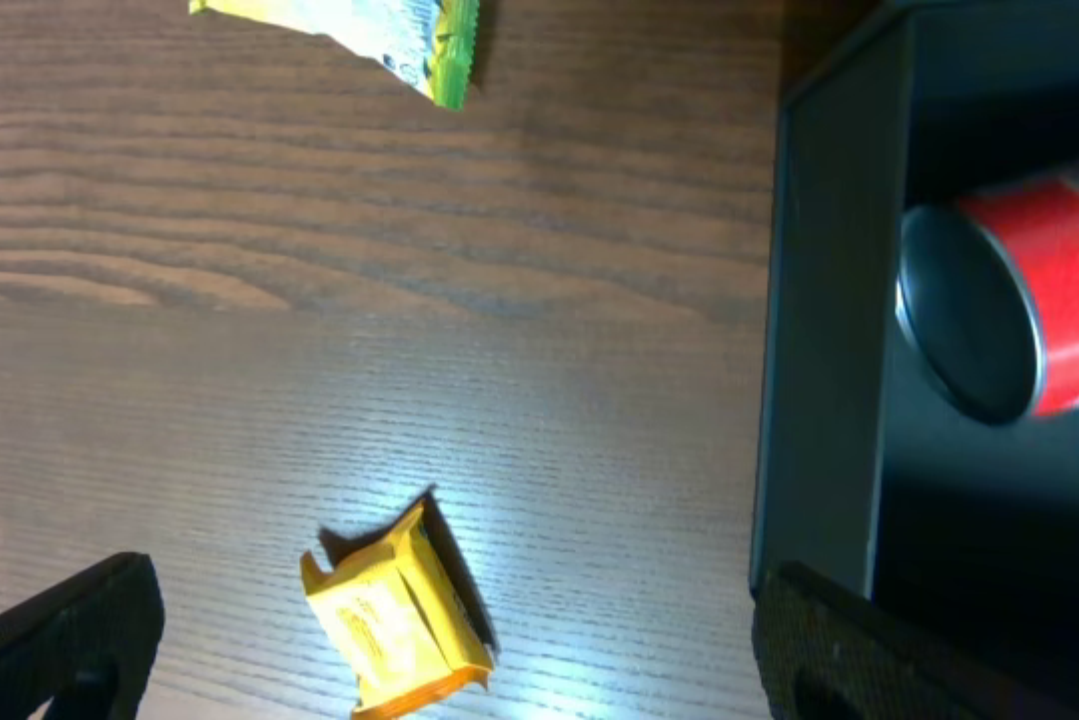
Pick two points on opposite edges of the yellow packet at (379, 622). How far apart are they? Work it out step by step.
True size ≈ 5.0 cm
Opposite edges: (331, 641), (455, 594)
Size in pixels = √((455 − 331)² + (641 − 594)²) = 133 px
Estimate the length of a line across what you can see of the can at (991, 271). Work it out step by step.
True size ≈ 6.7 cm
Opposite edges: (991, 189), (991, 423)
Size in pixels = 423 − 189 = 234 px
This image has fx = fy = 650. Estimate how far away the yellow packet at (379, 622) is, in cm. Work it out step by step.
Depth = focal length × true size ÷ size in pixels = 650 × 5.0 ÷ 133 = 24.4 cm
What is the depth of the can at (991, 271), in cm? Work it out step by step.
Depth = focal length × true size ÷ size in pixels = 650 × 6.7 ÷ 234 = 18.6 cm
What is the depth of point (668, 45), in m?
0.229
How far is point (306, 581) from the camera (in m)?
0.254
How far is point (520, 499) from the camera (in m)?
0.259
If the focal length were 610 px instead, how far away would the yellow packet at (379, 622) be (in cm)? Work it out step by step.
Depth = focal length × true size ÷ size in pixels = 610 × 5.0 ÷ 133 = 22.9 cm
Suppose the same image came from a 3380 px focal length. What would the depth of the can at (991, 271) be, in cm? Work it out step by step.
Depth = focal length × true size ÷ size in pixels = 3380 × 6.7 ÷ 234 = 96.8 cm
